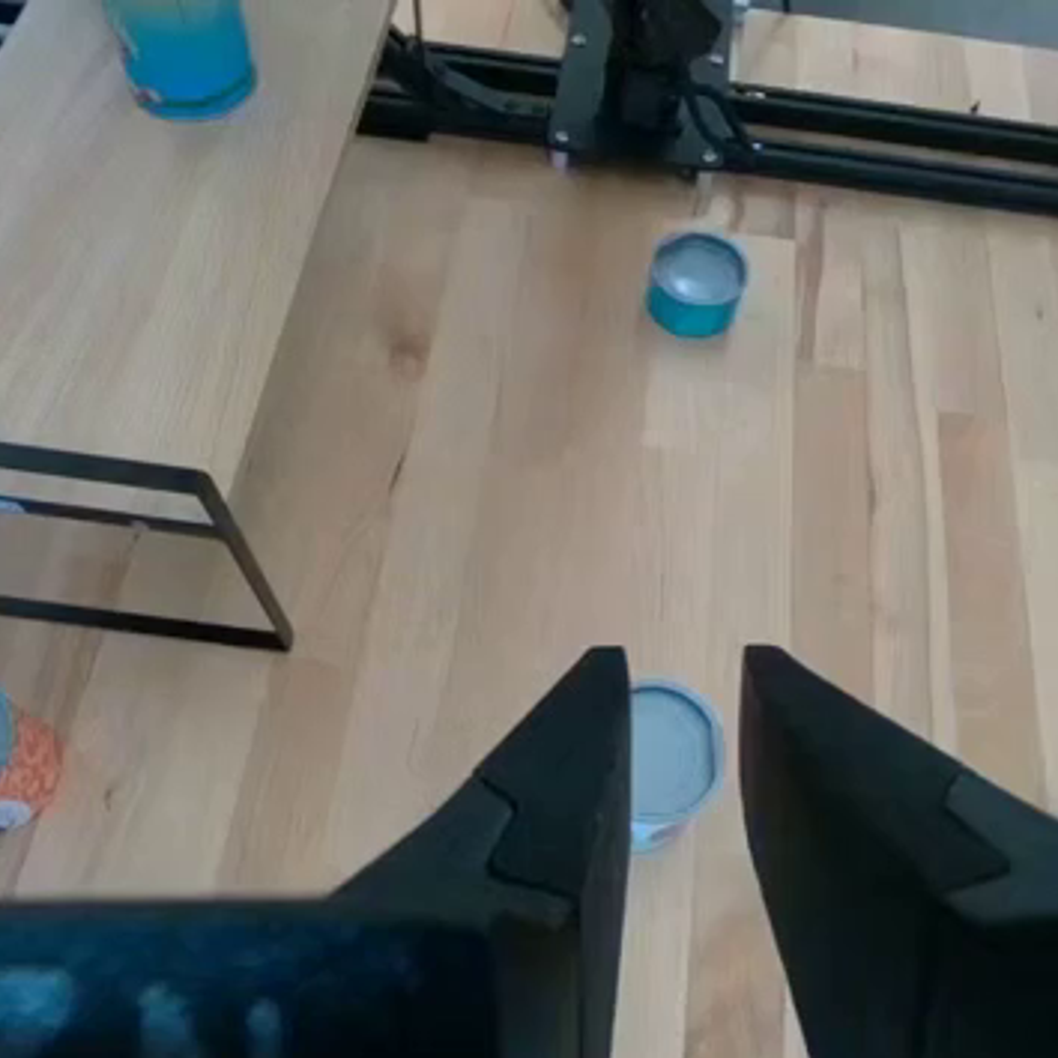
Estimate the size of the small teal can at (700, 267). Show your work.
Actual size ≈ 7.2 cm
Endpoints: (679, 332), (712, 233)
Size in pixels = sqrt((712 - 679)^2 + (332 - 233)^2) = 104 px
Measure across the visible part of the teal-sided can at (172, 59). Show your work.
Actual size ≈ 6.1 cm
Endpoints: (124, 59), (252, 59)
Size in pixels = 252 - 124 = 128 px
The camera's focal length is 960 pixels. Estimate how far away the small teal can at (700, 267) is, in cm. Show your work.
Depth = focal length * actual size / size in pixels = 960 * 7.2 / 104 = 66.5 cm
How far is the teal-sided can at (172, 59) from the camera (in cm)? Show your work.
Depth = focal length * actual size / size in pixels = 960 * 6.1 / 128 = 45.8 cm
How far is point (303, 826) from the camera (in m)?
0.485
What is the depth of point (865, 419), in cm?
62.3
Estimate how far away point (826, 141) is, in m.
0.724
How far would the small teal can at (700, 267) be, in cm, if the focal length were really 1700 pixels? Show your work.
Depth = focal length * actual size / size in pixels = 1700 * 7.2 / 104 = 117.7 cm
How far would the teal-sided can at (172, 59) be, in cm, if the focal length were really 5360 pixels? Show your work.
Depth = focal length * actual size / size in pixels = 5360 * 6.1 / 128 = 255.4 cm
